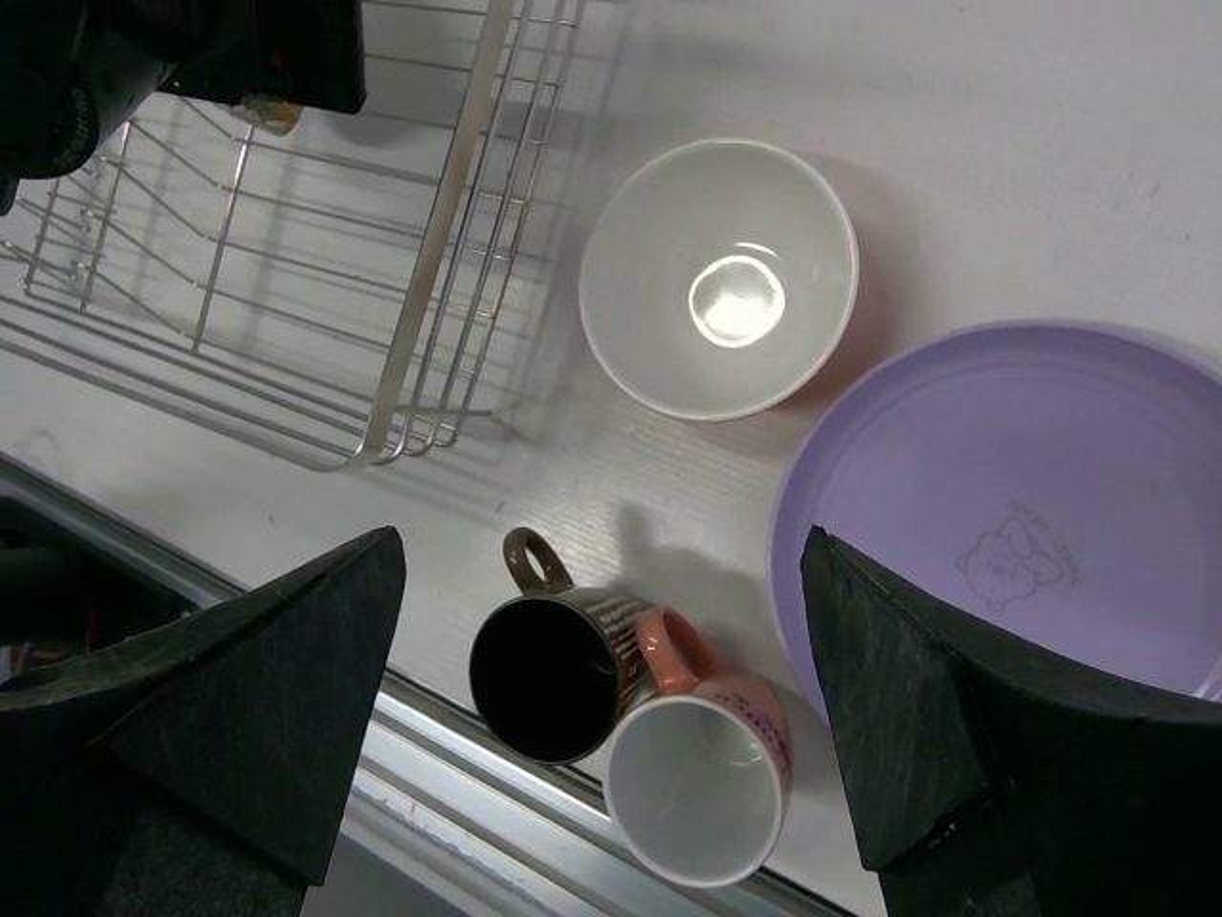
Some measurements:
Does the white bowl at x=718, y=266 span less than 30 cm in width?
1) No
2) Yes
2
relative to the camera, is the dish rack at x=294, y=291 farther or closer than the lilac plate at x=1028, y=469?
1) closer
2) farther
2
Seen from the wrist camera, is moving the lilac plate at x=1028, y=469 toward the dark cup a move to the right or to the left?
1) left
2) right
1
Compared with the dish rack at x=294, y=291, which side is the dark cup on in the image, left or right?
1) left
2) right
2
